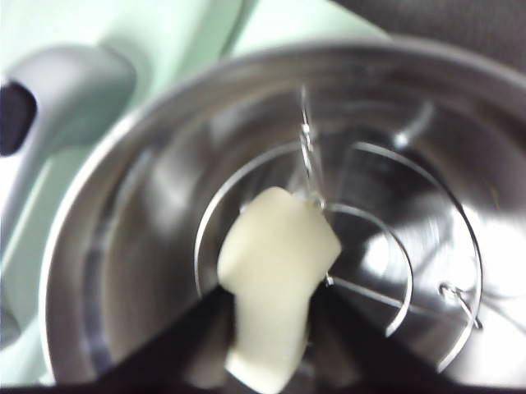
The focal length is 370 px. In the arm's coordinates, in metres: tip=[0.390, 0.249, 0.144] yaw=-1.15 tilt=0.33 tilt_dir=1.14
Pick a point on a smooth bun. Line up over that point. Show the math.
Smooth bun: at (275, 274)
Spot straight below the gripper: (272, 284)
Error right in the image ≈ 0.005 m
Error up in the image ≈ 0.011 m
Image right, in the arm's axes = (cos(yaw), sin(yaw)) = (cos(-1.15), sin(-1.15)) = (0.408, -0.913)
Image up, in the arm's axes = (-sin(yaw), cos(yaw)) = (0.913, 0.408)
Move = error right · image right + error up · image up = 0.005 · (0.408, -0.913) + 0.011 · (0.913, 0.408) = (0.012, 0.000) m
Goal = tip + move = (0.390, 0.249) + (0.012, 0.000) = (0.402, 0.249) m
Distance to move = √(0.012² + 0.000²) = 0.012 m
Lined up before moving (within 0.02 m)? 0.012 < 0.02, so yes
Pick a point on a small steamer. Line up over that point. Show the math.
Small steamer: at (108, 271)
Spot straight below the gripper: (272, 284)
Error right in the image ≈ -0.052 m
Error up in the image ≈ 0.004 m
Image right, in the arm's axes = (cos(yaw), sin(yaw)) = (cos(-1.15), sin(-1.15)) = (0.408, -0.913)
Image up, in the arm's axes = (-sin(yaw), cos(yaw)) = (0.913, 0.408)
Move = error right · image right + error up · image up = -0.052 · (0.408, -0.913) + 0.004 · (0.913, 0.408) = (-0.018, 0.049) m
Goal = tip + move = (0.390, 0.249) + (-0.018, 0.049) = (0.372, 0.298) m
Distance to move = √((-0.018)² + 0.049²) = 0.052 m
Lined up before moving (within 0.02 m)? 0.052 ≥ 0.02, so no
